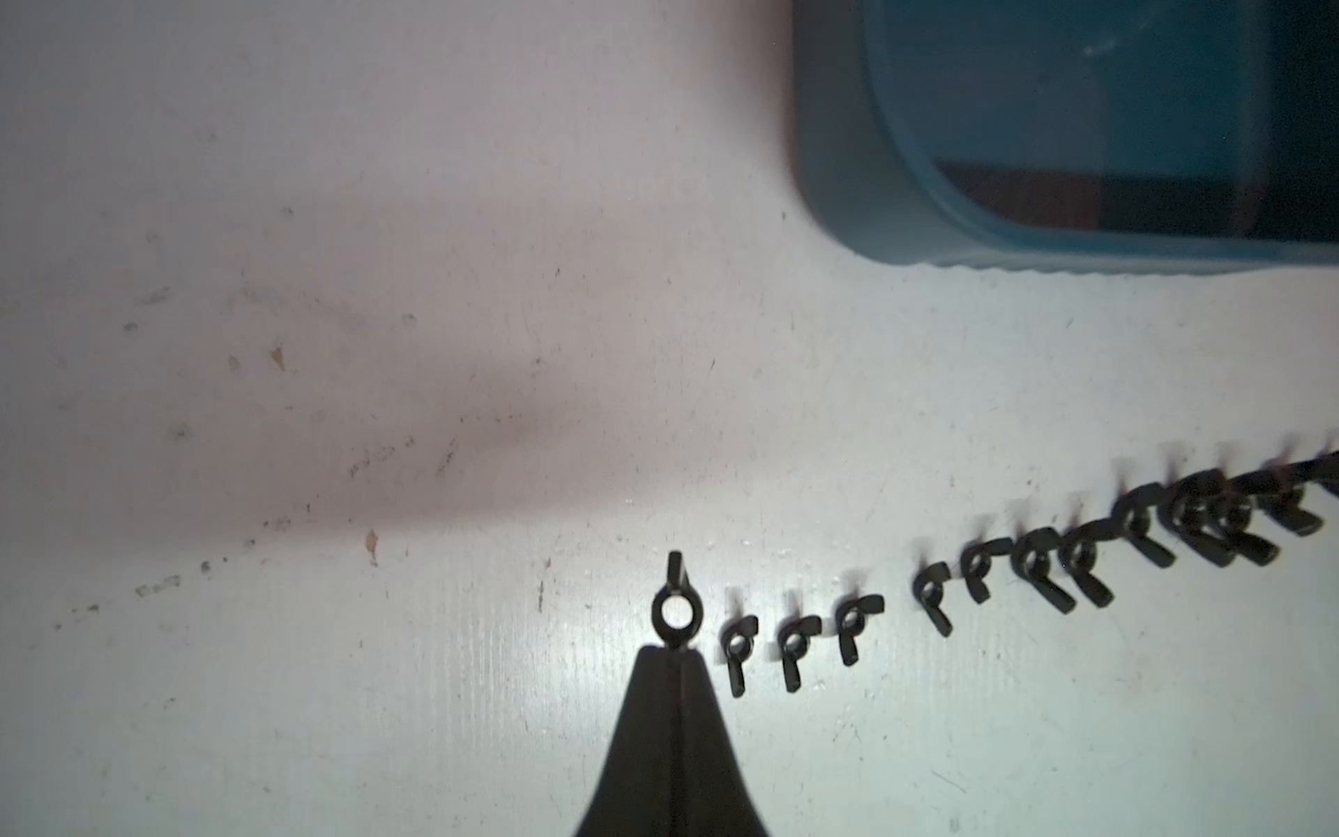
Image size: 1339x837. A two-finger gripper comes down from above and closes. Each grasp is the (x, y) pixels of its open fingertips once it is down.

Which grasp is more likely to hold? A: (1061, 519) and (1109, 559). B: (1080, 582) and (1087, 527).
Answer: A

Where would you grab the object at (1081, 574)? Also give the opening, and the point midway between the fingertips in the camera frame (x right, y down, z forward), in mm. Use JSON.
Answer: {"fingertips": [[1075, 490], [1084, 620]], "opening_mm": 53, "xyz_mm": [174, 57, 199]}

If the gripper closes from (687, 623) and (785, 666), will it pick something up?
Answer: No

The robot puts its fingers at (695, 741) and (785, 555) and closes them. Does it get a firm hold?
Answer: Yes

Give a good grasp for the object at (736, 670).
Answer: [[706, 707], [770, 586]]

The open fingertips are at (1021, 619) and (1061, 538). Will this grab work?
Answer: Yes

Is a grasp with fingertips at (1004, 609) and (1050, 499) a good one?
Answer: Yes

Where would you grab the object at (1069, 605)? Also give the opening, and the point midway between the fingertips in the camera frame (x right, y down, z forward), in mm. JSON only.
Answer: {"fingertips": [[1040, 505], [1042, 619]], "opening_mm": 45, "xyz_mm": [155, 59, 195]}

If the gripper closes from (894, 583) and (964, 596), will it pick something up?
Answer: No

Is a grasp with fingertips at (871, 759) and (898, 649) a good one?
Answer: No

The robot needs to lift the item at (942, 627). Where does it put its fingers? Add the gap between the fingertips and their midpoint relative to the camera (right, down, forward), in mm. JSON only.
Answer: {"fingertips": [[926, 642], [932, 538]], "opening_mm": 39, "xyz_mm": [103, 67, 187]}

